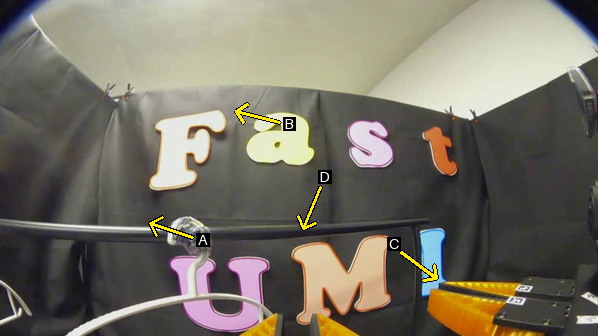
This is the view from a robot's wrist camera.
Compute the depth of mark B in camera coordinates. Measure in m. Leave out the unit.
0.934

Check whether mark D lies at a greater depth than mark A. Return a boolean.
False

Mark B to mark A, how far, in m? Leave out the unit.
0.579

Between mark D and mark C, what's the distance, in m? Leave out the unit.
0.689

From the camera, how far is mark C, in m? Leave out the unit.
0.659

